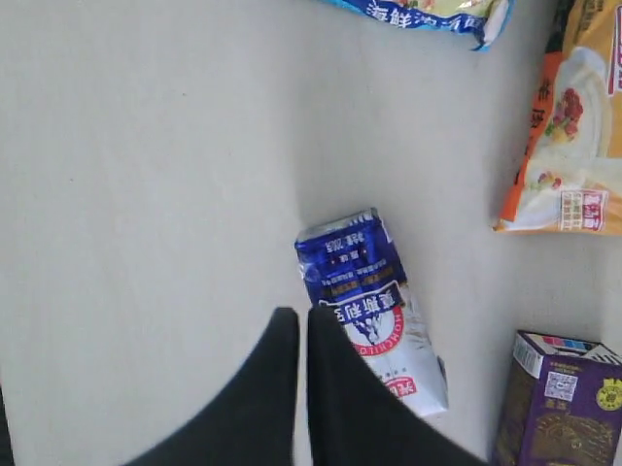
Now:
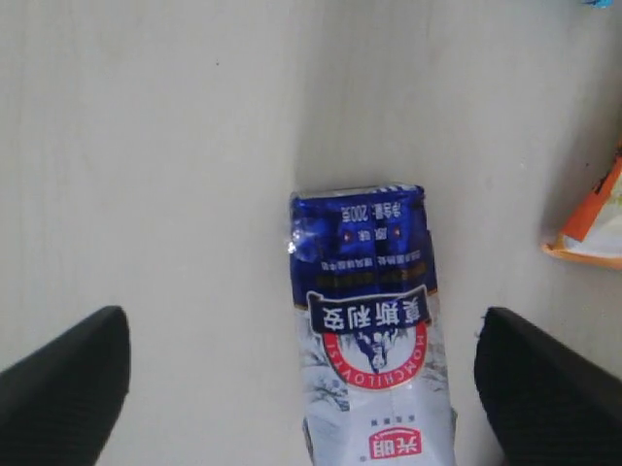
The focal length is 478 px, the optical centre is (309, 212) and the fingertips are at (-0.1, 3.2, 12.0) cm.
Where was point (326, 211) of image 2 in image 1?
[315, 247]
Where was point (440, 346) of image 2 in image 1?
[416, 318]
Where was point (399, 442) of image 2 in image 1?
[400, 387]
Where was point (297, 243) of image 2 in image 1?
[304, 270]
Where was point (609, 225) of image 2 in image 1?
[529, 206]
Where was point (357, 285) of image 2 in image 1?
[347, 291]
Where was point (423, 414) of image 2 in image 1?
[412, 365]
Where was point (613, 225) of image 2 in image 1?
[532, 205]
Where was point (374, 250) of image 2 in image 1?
[353, 266]
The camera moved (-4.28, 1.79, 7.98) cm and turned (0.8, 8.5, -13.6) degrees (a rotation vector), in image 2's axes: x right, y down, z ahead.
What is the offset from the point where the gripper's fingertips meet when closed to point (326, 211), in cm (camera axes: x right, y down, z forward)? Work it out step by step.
In image 1: (315, 247)
Lens distortion: small
Without the rotation = (315, 247) rotated by (-0.8, -8.5, 13.6) degrees = (235, 246)
Parallax in x = 235 - 326 = -91 px
Pixels from centre = 235 - 309 = -74 px
Depth = (focal length · move right - pixels from centre · move ahead) / parallax = (478 · (-4.28) - (-74) · 7.98) / (-91) = (-2045.84 - (-590.52)) / (-91) = -1455.32 / (-91) = 16.0 cm
Right of the camera = (x - centre x) · depth / focal length = (326 - 309) · 16.0 / 478 = 0.6 cm
Down from the camera = (y - centre y) · depth / focal length = (211 - 212) · 16.0 / 478 = 0.0 cm
From the fingertips = (right, down, depth) - fingertips = (0.6, 0.0, 16.0) - (-0.1, 3.2, 12.0) = (0.7, -3.2, 4.0) cm
Is that point where the fingertips would close? no
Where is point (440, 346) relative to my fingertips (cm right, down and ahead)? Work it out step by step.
In image 1: (416, 318)
Lens distortion: small
Without the rotation = (416, 318) rotated by (-0.8, -8.5, 13.6) degrees = (316, 337)
Parallax in x = 316 - 440 = -124 px
Pixels from centre = 316 - 309 = 7 px
Depth = (focal length · move right - pixels from centre · move ahead) / parallax = (478 · (-4.28) - 7 · 7.98) / (-124) = (-2045.84 - 55.86) / (-124) = -2101.7 / (-124) = 16.9 cm
Right of the camera = (x - centre x) · depth / focal length = (440 - 309) · 16.9 / 478 = 4.6 cm
Down from the camera = (y - centre y) · depth / focal length = (346 - 212) · 16.9 / 478 = 4.7 cm
From the fingertips = (right, down, depth) - fingertips = (4.6, 4.7, 16.9) - (-0.1, 3.2, 12.0) = (4.7, 1.5, 4.9) cm
Is that point where the fingertips would close? no
